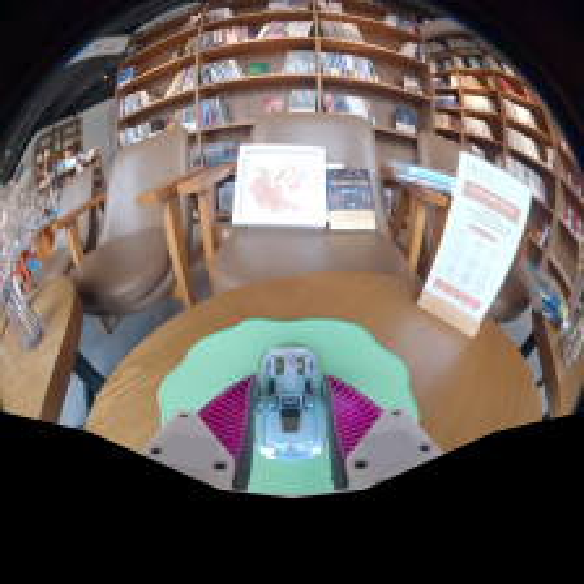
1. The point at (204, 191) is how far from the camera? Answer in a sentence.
The distance from the camera to the point at (204, 191) is 53.8 centimeters.
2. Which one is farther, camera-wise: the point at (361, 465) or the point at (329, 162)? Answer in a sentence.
Between the point at (361, 465) and the point at (329, 162), the object deeper in the scene is the point at (329, 162).
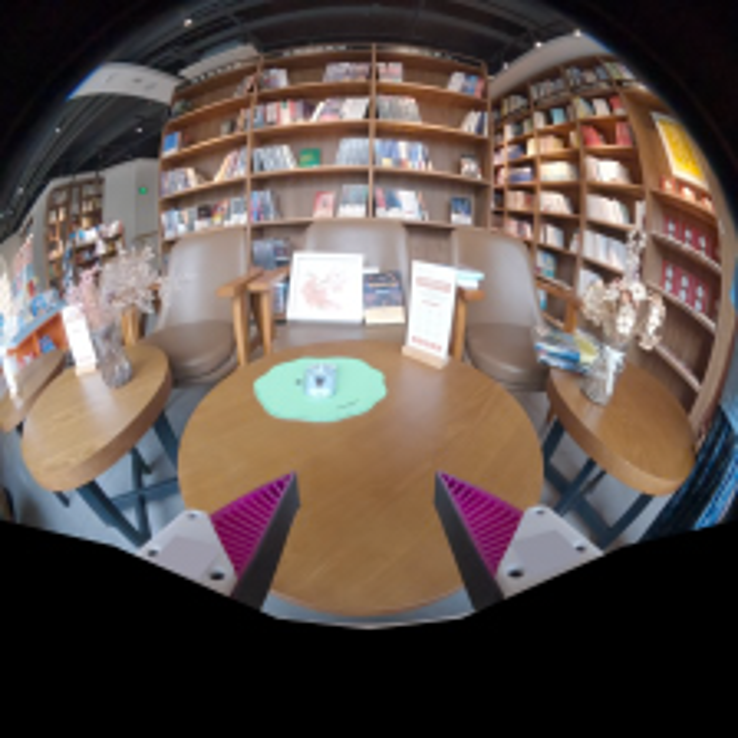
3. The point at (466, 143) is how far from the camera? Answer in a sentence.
The distance from the camera to the point at (466, 143) is 165.4 centimeters.
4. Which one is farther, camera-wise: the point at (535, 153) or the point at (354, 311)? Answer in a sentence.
Between the point at (535, 153) and the point at (354, 311), the object deeper in the scene is the point at (535, 153).
